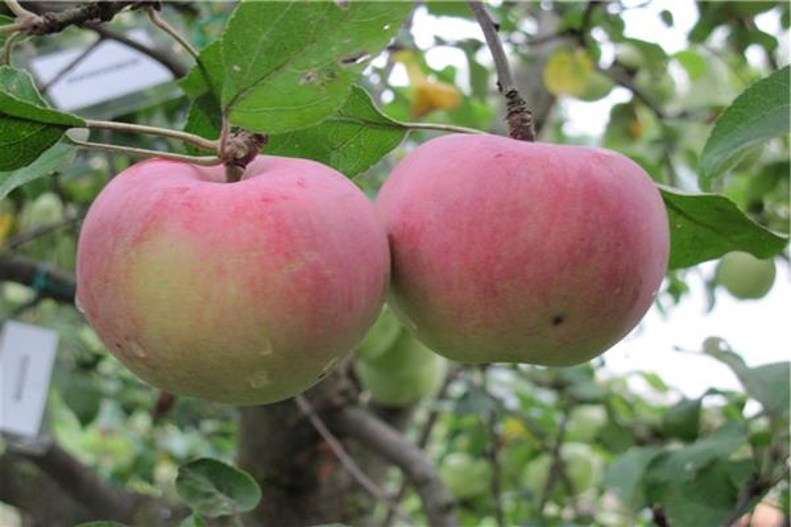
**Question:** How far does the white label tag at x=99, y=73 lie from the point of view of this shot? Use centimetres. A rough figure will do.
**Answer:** ~68 cm

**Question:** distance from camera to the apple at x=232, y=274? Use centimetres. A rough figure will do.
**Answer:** ~38 cm

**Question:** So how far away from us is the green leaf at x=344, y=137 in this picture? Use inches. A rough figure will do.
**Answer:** ~17 in

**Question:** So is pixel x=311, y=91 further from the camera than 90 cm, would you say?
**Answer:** no

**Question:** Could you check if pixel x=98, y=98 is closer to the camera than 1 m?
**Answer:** yes

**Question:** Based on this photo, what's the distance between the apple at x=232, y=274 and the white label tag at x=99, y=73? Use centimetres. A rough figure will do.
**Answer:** ~33 cm

